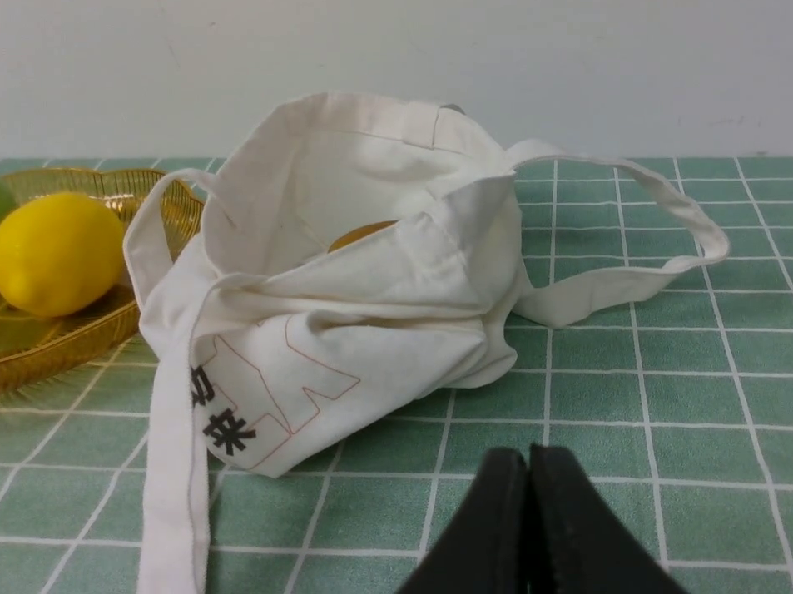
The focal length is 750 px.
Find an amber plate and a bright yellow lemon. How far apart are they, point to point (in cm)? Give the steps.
Amber plate: pixel (18, 351), depth: about 36.9 cm
Bright yellow lemon: pixel (56, 255), depth: about 35.9 cm
Gap across the image: about 5.2 cm
Depth gap = 36.9 - 35.9 = 1.0 cm
Straight-line distance = sqrt(gap across the image^2 + depth gap^2) = sqrt(5.2^2 + 1.0^2) = 5.3 cm
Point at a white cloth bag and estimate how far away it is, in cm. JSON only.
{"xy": [304, 337], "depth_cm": 28.2}
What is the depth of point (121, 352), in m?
0.369
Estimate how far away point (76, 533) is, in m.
0.282
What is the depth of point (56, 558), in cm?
27.3
